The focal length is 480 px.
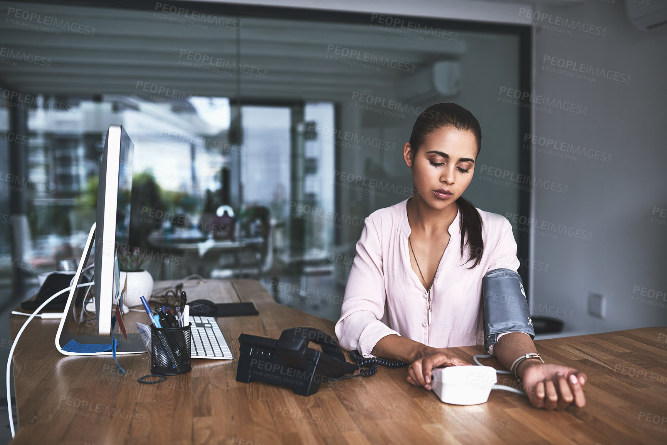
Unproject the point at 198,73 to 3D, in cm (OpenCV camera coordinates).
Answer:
(-104, -115, 370)

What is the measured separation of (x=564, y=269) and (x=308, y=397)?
10.4 ft

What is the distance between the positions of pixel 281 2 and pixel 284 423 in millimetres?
3369

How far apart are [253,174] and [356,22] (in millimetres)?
1418

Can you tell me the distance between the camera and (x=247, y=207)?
381 centimetres

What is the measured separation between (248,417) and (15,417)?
213cm

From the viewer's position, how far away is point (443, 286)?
4.74ft

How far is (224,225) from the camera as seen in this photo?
3.82 metres

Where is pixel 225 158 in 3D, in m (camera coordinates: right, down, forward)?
(-0.84, -0.50, 3.77)

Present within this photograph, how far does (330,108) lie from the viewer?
151 inches

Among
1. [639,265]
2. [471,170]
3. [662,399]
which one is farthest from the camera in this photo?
[639,265]

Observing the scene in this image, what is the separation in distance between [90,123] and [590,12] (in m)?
3.75

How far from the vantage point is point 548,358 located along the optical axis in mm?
1209

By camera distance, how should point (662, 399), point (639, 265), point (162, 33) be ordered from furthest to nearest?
point (162, 33)
point (639, 265)
point (662, 399)

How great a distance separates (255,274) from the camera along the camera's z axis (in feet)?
12.7

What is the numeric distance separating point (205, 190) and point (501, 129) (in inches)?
98.6

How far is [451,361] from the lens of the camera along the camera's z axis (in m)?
1.04

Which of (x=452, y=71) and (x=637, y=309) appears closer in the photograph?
(x=637, y=309)

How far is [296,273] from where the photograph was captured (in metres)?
3.94

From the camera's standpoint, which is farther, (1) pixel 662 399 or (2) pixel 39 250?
(2) pixel 39 250

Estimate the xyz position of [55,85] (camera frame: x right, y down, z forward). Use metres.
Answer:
(-2.10, -1.03, 3.62)

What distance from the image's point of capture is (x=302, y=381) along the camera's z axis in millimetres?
1004

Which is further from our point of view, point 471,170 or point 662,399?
point 471,170
